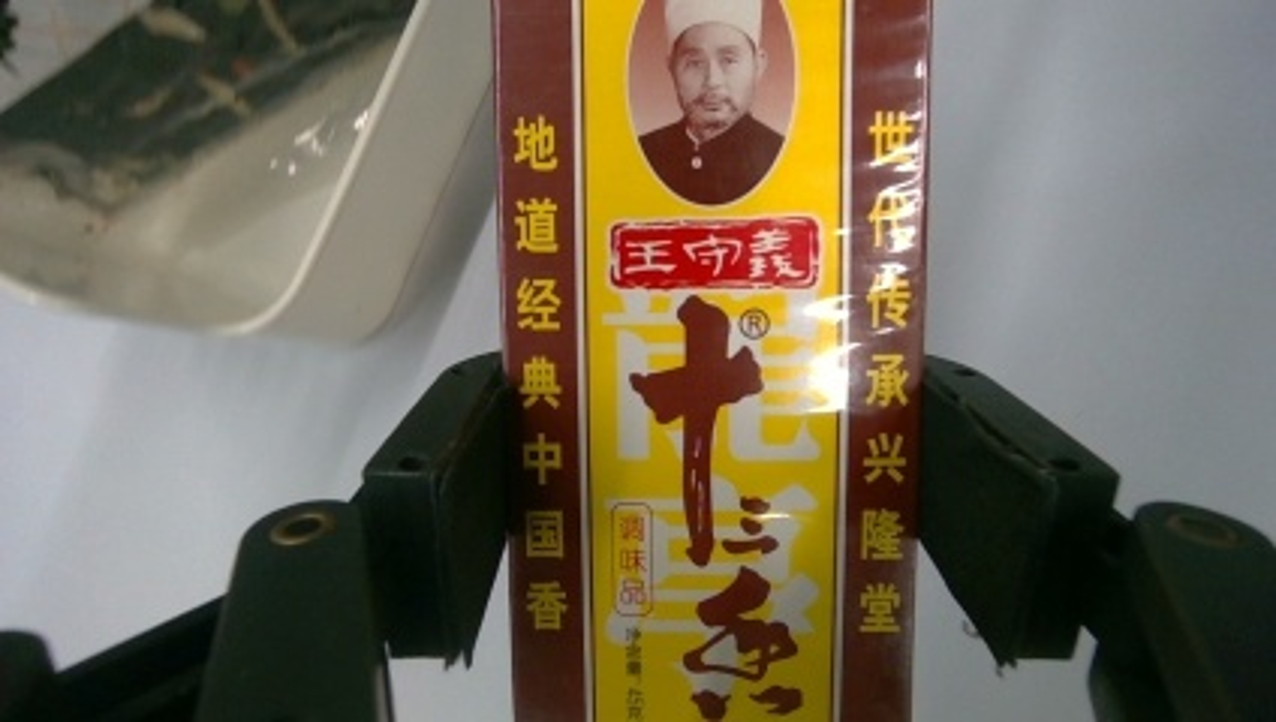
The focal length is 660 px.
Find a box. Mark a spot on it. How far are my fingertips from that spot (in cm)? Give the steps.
Where the fingertips would meet: pixel (693, 404), depth ≈ 11.4 cm
Box: pixel (711, 121), depth ≈ 7.9 cm
Forward = object depth - fingertip depth = 7.9 - 11.4 = -3.5 cm
Right of the fingertips ≈ -0.1 cm
Down from the fingertips ≈ -3.7 cm
Distance = sqrt(forward^2 + right^2 + down^2) = sqrt((-3.5)^2 + (-0.1)^2 + (-3.7)^2) = 5.1 cm
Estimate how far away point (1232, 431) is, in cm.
15.1
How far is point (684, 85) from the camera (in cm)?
7.9
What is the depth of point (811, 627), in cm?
8.5
